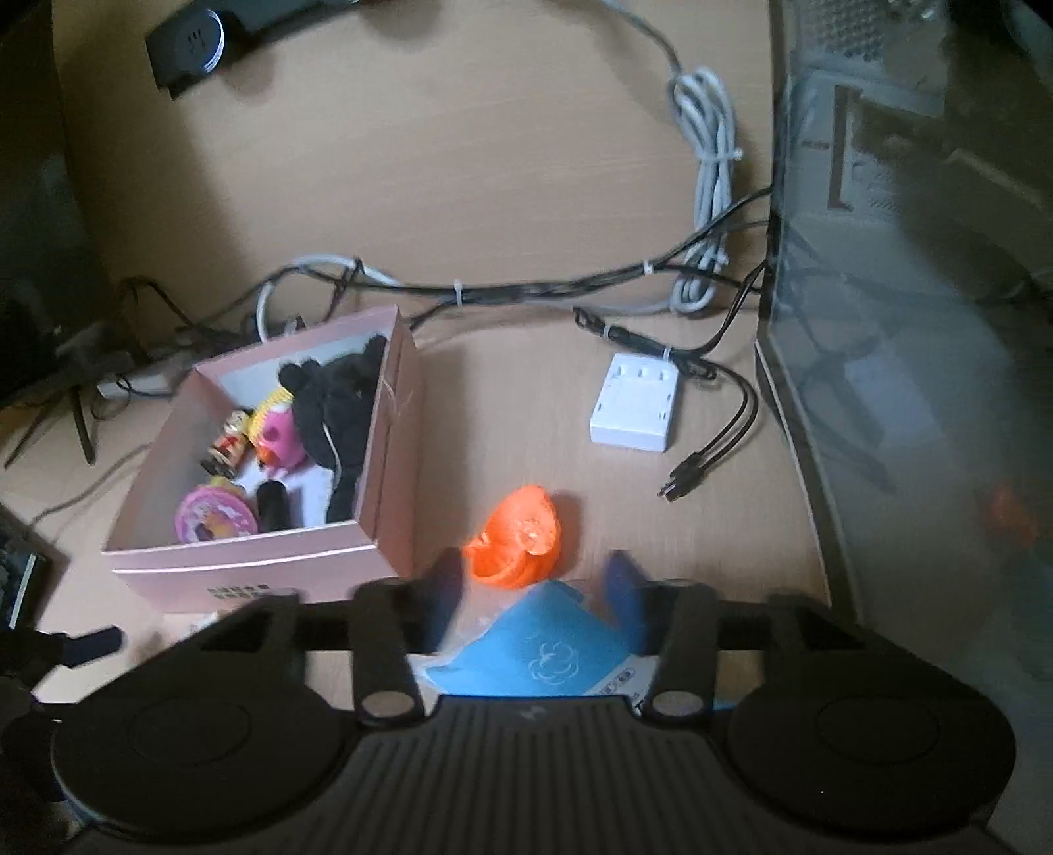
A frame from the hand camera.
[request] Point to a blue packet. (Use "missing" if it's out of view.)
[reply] (546, 651)
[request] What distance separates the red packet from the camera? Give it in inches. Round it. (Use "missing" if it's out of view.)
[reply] missing
